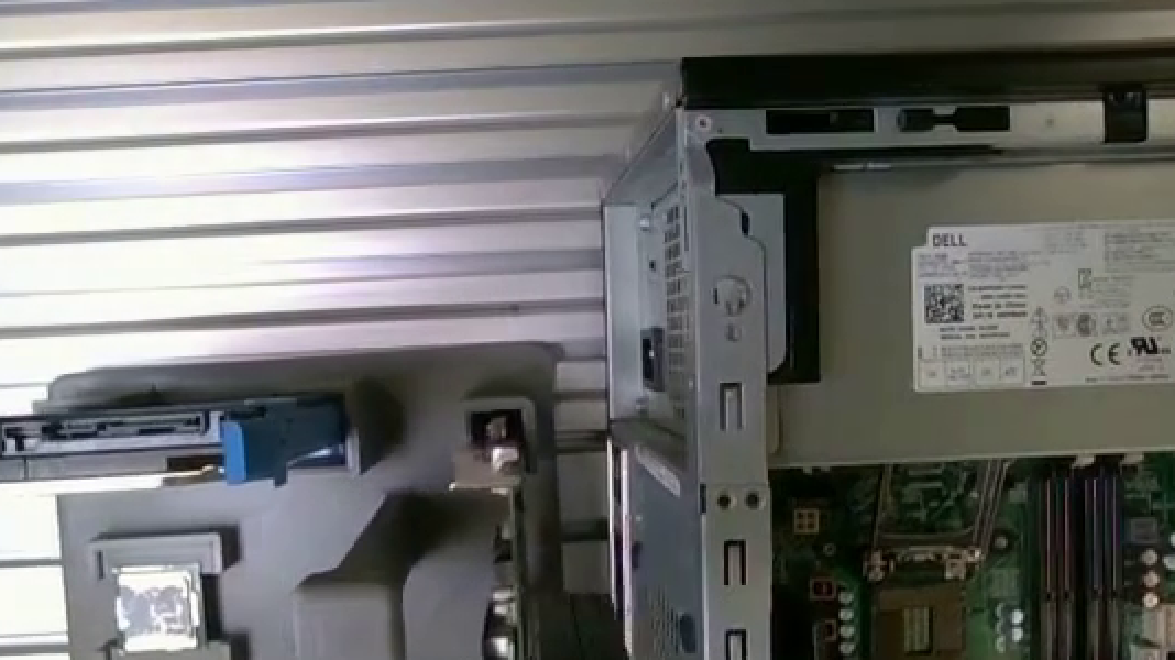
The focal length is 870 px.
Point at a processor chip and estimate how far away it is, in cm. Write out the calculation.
Location: (159, 606)
Opposite edges: (157, 565), (160, 651)
Span in pixels = √((160 - 157)² + (651 - 565)²) = 86 px
Real span ≈ 3.6 cm
Distance from the camera = focal length × real span / span in pixels = 870 × 3.6 / 86 = 36.4 cm
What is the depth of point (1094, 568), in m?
0.37
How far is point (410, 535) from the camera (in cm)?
35.9
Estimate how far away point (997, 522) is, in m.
0.37
